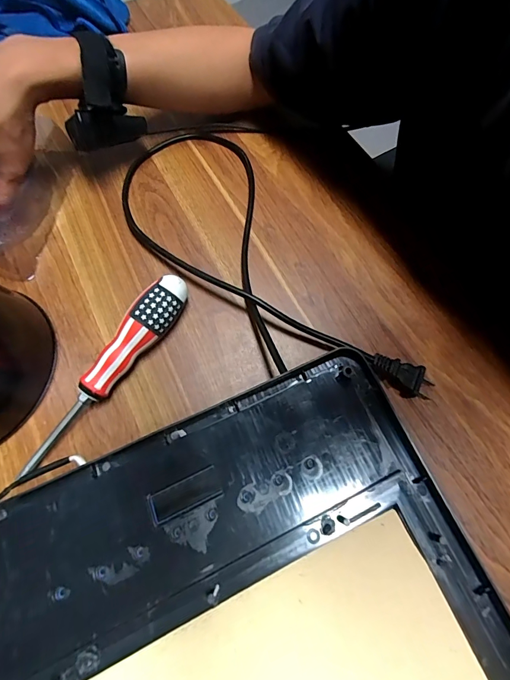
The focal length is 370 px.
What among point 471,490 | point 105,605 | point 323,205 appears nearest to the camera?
point 105,605

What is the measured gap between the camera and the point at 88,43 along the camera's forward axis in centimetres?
28.4

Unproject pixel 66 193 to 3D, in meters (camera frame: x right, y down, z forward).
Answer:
(-0.201, -0.160, 0.378)

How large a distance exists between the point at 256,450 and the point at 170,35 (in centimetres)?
37.6

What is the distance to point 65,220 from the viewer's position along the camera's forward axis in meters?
0.369

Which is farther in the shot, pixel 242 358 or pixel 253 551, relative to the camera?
pixel 242 358

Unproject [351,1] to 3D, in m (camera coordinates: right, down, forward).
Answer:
(0.068, -0.236, 0.218)

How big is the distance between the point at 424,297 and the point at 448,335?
0.042 m

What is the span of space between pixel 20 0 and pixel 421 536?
2.165ft

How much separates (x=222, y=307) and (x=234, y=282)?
30 mm

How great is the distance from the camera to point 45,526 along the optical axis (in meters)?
0.235

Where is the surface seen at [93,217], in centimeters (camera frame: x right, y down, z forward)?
(-16.7, -13.0, 36.9)

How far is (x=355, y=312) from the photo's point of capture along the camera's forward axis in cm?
33.9

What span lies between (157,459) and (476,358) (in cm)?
27.7

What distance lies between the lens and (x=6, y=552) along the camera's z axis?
0.231 meters

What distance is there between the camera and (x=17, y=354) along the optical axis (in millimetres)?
303

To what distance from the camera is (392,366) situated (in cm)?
30.7

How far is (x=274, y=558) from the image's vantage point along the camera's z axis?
0.227 meters

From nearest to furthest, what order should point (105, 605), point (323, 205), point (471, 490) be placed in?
point (105, 605), point (471, 490), point (323, 205)

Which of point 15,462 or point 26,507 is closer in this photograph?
point 26,507

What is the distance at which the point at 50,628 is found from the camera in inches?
8.70

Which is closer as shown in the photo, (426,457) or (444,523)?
(444,523)

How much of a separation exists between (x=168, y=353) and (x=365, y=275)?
19.9cm
